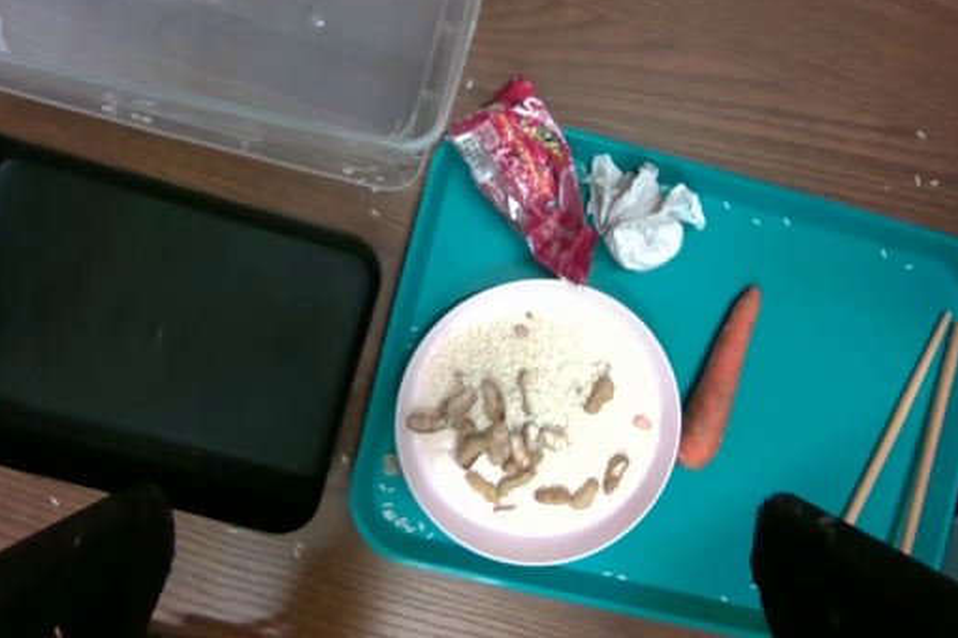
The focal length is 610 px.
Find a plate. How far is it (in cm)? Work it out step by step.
Location: (548, 535)
Edge pixels: (538, 281), (538, 565)
Apparent size = 565 - 281 = 284 px
Actual size ≈ 18.5 cm
Distance from the camera = focal length × actual size / apparent size = 610 × 18.5 / 284 = 39.7 cm
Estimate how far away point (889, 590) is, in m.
0.067
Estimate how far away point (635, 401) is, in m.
0.410
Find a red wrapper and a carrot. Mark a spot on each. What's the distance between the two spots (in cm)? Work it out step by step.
Red wrapper: pixel (510, 145), depth ≈ 38.5 cm
Carrot: pixel (708, 414), depth ≈ 39.7 cm
Gap across the image ≈ 21.5 cm
Depth gap = 39.7 - 38.5 = 1.2 cm
Total distance = √(gap across the image² + depth gap²) = √(21.5² + 1.2²) = 21.5 cm
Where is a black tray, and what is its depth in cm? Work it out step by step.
Location: (117, 307)
Edge pixels: (79, 482), (164, 185)
Apparent size = √((164 - 79)² + (482 - 185)²) = 309 px
Actual size ≈ 19.9 cm
Distance from the camera = focal length × actual size / apparent size = 610 × 19.9 / 309 = 39.3 cm
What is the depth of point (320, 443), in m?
0.404
